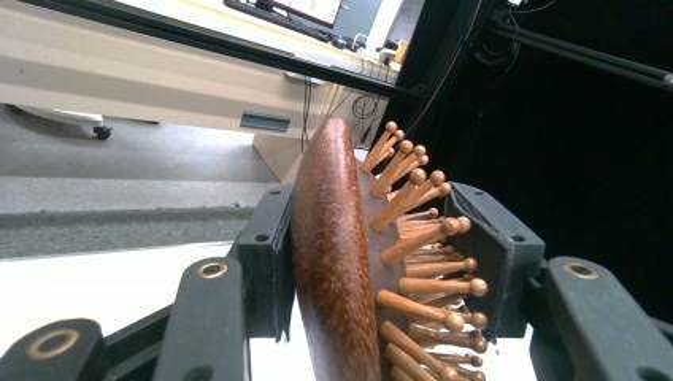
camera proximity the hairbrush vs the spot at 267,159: The hairbrush
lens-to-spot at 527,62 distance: 1.20 m
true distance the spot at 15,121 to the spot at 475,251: 1.95 m
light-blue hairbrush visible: No
